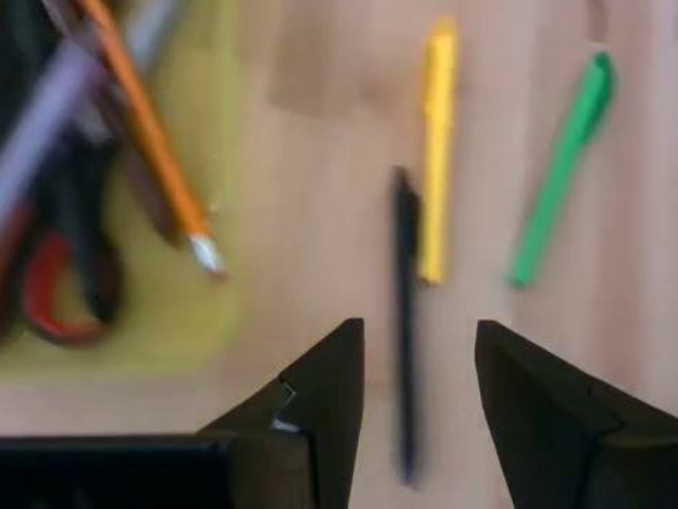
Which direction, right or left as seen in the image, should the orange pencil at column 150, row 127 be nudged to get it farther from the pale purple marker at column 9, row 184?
right
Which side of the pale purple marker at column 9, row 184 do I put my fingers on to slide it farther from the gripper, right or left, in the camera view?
right
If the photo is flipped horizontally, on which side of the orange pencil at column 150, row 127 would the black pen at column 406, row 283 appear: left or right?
left
